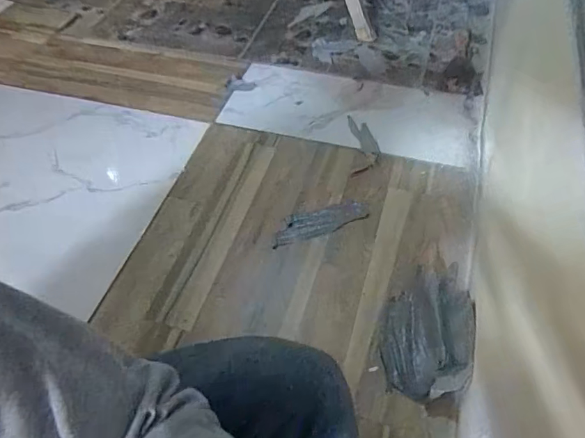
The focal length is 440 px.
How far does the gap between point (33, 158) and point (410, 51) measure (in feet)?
2.637

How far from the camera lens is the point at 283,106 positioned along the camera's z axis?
0.900 m

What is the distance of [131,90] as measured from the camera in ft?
3.153

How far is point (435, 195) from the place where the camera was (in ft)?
2.415

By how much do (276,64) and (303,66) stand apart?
0.200 ft

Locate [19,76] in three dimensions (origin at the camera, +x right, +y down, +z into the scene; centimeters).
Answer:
(-60.8, -32.0, 103.6)

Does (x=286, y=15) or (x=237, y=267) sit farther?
(x=286, y=15)

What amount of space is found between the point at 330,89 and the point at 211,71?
0.870ft

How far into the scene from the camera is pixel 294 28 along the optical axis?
1069 mm

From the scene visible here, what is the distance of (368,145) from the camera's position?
81.3 centimetres

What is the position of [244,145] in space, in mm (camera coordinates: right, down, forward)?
(-85, -133, 815)

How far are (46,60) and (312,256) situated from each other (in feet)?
2.697

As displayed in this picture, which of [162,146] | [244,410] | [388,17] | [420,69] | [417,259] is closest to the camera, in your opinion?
[244,410]

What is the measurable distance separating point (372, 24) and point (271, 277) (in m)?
0.710

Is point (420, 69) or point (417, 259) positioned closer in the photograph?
point (417, 259)

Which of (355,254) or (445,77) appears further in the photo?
(445,77)

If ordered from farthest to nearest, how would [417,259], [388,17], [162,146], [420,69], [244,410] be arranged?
[388,17]
[420,69]
[162,146]
[417,259]
[244,410]

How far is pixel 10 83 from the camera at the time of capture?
1.008 metres

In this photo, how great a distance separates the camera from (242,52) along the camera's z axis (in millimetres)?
1038

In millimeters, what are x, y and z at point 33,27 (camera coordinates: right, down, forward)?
(-668, -496, 1195)

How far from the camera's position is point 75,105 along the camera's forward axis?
94.6 cm

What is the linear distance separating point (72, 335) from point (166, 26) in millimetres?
1041

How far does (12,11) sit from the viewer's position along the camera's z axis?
120.1 centimetres
